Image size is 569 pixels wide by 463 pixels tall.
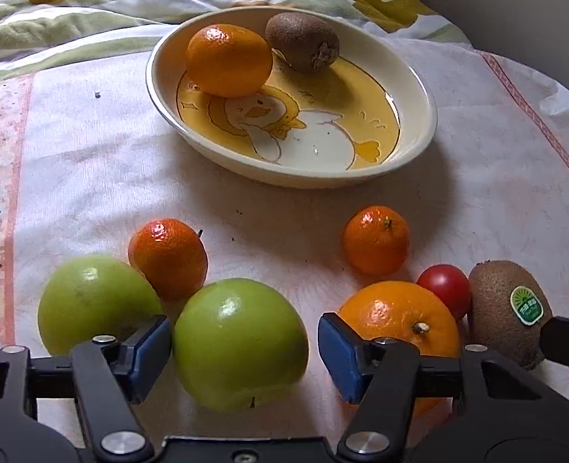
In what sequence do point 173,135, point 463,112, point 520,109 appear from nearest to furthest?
point 173,135, point 463,112, point 520,109

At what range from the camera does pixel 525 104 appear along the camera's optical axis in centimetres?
37.4

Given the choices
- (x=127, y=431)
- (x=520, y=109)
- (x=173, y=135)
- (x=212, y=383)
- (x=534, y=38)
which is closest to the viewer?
(x=127, y=431)

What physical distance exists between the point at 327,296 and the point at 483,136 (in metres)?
0.218

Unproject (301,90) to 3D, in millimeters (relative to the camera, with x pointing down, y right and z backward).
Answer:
(-106, 14, -299)

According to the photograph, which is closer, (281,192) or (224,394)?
(224,394)

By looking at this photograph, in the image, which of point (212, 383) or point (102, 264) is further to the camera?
point (102, 264)

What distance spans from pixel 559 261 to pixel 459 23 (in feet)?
3.236

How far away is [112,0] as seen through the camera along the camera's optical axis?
66.9 centimetres

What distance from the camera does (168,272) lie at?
0.574ft

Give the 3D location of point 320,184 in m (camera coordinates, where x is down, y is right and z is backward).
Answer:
(-0.025, 0.020, -0.225)

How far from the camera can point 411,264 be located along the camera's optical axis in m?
0.233

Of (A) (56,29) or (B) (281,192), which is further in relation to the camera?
(A) (56,29)

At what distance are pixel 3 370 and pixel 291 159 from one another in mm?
206

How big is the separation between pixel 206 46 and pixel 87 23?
0.555 metres

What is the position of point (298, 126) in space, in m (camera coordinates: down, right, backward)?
(-0.071, 0.010, -0.275)

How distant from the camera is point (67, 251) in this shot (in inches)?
7.87

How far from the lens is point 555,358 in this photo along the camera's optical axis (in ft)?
0.457

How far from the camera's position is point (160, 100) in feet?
0.744

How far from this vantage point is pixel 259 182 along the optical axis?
0.813 ft

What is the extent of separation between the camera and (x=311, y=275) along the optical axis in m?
0.218

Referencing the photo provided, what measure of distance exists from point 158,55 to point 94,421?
0.250 meters

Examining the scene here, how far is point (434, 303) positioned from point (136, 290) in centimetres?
12.2
